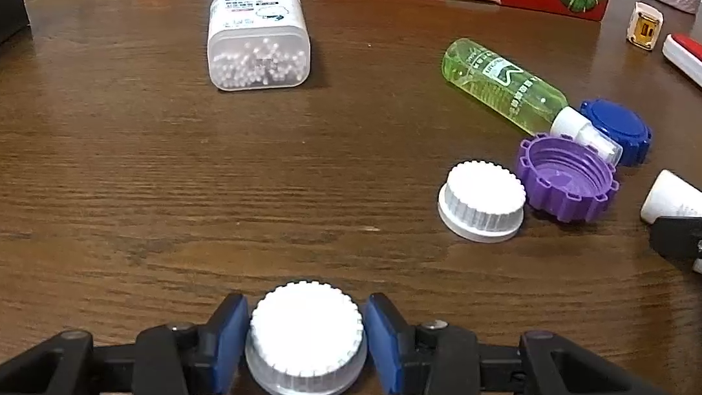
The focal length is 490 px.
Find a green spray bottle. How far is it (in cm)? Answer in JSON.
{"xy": [505, 86], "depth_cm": 26.6}
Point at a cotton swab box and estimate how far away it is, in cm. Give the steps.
Pixel: (258, 41)
Endpoints: (206, 42), (308, 34)
Size in the image = √((308 - 206)² + (42 - 34)²) = 102 px
Actual size ≈ 6.3 cm
Distance from the camera = focal length · actual size / size in the image = 490 · 6.3 / 102 = 30.3 cm
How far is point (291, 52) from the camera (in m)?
0.29
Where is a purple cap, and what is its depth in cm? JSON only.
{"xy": [567, 180], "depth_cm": 21.7}
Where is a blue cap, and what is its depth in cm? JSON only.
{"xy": [618, 131], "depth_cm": 24.7}
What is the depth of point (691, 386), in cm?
13.8
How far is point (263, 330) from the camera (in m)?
0.14
